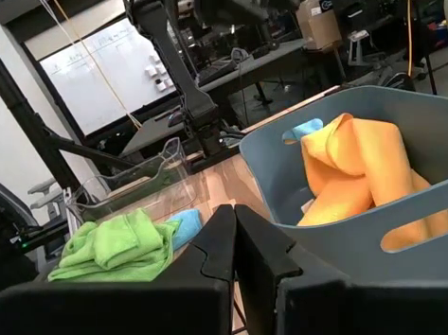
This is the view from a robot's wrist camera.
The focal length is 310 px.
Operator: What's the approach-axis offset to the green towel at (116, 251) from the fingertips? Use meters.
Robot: 0.27 metres
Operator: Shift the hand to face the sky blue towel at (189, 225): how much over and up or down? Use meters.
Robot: Left 0.04 metres; down 0.21 metres
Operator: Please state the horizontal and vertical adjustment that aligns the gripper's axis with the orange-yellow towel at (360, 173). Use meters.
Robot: Right 0.16 metres; down 0.08 metres
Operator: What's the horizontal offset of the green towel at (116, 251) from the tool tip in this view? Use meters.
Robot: Left 0.14 metres
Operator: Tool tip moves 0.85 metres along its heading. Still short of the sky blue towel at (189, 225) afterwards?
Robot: No
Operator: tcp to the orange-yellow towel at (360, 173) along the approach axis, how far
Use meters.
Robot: 0.23 metres
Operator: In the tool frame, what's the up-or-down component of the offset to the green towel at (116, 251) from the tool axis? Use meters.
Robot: Down 0.21 metres
